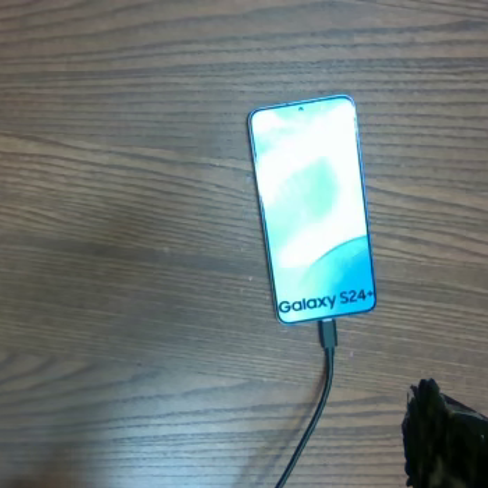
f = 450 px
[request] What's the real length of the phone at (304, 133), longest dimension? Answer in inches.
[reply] Estimated 6.2in.
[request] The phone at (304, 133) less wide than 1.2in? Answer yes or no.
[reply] No.
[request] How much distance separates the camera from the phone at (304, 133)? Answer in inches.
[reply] I'd say 12.6in.
